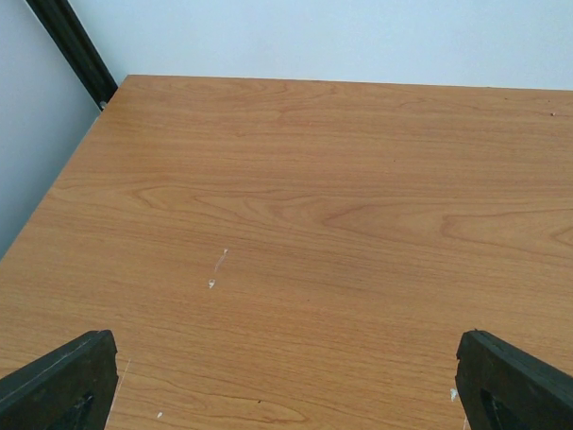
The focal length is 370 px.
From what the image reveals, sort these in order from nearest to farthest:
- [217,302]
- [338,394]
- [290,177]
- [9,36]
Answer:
[338,394] → [217,302] → [290,177] → [9,36]

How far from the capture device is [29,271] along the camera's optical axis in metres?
0.349

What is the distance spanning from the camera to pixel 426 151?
0.384 m

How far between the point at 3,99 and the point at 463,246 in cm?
50.1

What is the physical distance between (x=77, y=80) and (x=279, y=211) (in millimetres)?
364

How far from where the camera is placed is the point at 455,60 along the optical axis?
1.352 ft

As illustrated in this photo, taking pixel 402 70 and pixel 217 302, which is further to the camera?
pixel 402 70

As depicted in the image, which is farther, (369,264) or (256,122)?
(256,122)

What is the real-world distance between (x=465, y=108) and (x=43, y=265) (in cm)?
47.2

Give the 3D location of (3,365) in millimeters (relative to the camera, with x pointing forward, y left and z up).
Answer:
(299, 235, -124)

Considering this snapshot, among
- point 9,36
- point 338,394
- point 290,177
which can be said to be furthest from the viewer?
point 9,36

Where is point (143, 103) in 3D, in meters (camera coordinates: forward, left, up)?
(0.481, 0.186, 0.145)

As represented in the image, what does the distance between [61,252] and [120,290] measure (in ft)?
0.275

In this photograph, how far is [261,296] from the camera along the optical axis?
1.023ft

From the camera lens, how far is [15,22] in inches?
16.25

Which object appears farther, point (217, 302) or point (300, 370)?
point (217, 302)

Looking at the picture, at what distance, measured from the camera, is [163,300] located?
0.319 m

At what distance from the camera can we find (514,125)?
1.287 feet

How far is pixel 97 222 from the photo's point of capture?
0.375 meters

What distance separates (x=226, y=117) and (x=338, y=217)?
0.197 metres

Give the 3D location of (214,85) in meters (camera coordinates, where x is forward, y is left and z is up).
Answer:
(0.487, 0.094, 0.170)

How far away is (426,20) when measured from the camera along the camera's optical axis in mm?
384

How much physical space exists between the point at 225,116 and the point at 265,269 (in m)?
0.215
